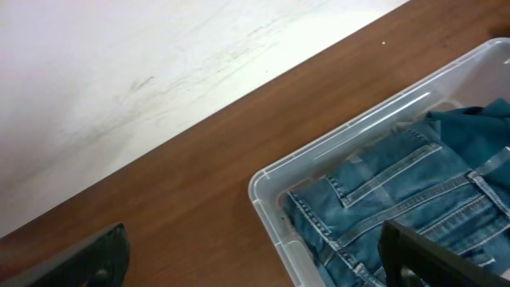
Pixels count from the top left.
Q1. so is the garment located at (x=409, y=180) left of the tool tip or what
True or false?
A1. False.

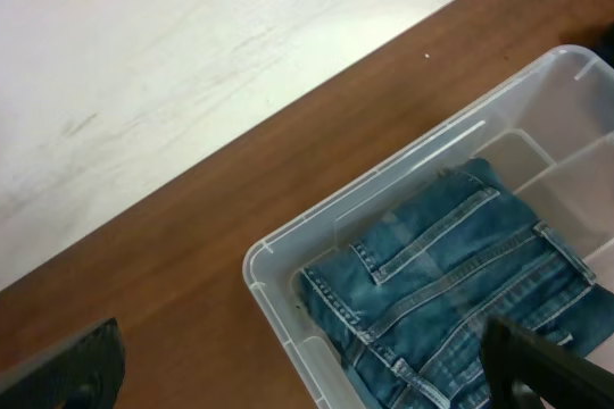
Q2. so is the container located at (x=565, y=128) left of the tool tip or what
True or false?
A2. False.

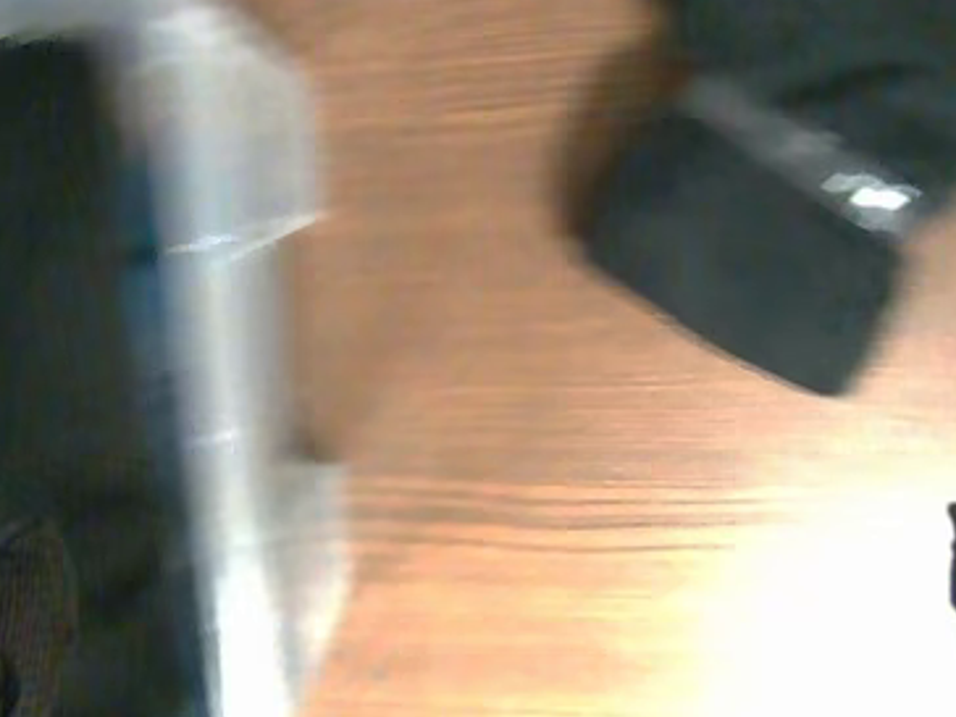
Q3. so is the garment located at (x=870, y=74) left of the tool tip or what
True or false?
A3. False.

